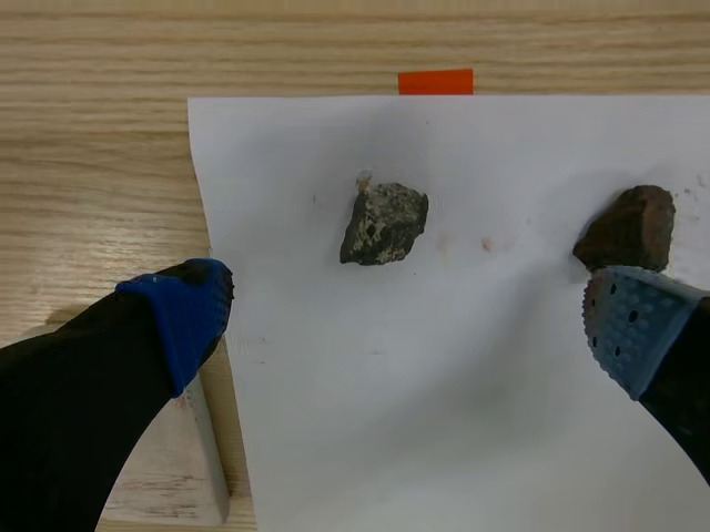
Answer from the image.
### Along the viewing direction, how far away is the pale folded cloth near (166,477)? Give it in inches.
The pale folded cloth near (166,477) sits about 7.1 inches away.

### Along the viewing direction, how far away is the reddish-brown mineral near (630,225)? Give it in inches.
The reddish-brown mineral near (630,225) sits about 4.7 inches away.

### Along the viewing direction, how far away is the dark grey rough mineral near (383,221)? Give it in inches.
The dark grey rough mineral near (383,221) sits about 4.6 inches away.

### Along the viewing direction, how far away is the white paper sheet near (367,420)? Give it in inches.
The white paper sheet near (367,420) sits about 6.9 inches away.

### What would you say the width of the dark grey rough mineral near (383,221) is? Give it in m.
Best guess: 0.021 metres.

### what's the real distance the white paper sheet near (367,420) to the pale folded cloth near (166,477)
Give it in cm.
It's about 8.7 centimetres.

